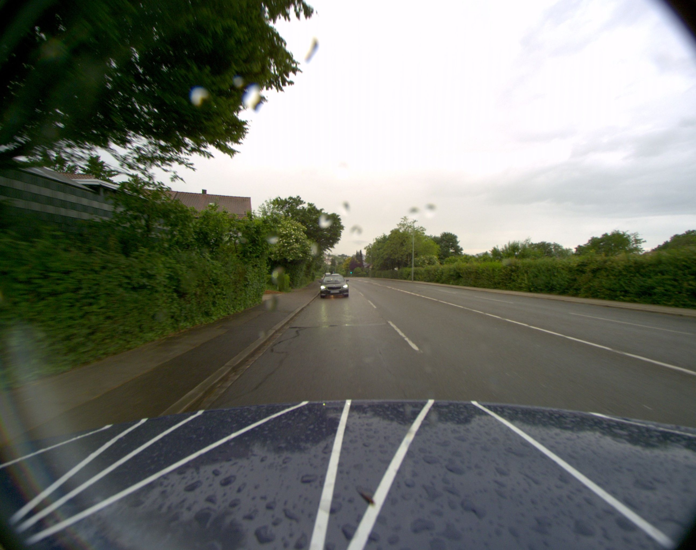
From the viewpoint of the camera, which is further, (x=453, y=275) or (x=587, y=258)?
(x=453, y=275)

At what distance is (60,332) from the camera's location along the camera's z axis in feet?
11.4

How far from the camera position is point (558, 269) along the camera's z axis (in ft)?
51.4

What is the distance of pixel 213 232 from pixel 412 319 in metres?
8.63

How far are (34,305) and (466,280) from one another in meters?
27.8

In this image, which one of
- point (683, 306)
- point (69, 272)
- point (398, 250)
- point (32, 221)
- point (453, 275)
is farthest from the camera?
point (398, 250)

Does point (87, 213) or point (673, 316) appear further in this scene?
point (673, 316)

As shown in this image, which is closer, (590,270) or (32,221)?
(32,221)

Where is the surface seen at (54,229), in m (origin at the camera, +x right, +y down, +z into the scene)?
(-7.46, -1.22, 6.18)

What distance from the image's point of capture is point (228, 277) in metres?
8.34

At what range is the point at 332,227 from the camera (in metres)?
31.0

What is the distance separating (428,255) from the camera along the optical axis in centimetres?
4776

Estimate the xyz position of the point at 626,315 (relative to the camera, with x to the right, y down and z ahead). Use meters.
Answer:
(9.29, 1.27, 8.19)

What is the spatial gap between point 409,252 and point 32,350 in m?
52.8

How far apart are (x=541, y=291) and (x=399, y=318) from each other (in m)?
14.3

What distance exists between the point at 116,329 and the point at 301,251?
16284 mm

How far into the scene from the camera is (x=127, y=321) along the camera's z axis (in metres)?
4.60

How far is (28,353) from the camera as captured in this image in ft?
10.2

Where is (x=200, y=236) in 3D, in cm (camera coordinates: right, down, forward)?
(-540, -149, 888)

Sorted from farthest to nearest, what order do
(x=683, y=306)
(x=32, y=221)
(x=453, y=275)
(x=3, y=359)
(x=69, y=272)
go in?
(x=453, y=275) > (x=683, y=306) > (x=32, y=221) > (x=69, y=272) > (x=3, y=359)

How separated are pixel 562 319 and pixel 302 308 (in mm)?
9514

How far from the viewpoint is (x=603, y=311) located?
899 cm

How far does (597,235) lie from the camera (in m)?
69.3
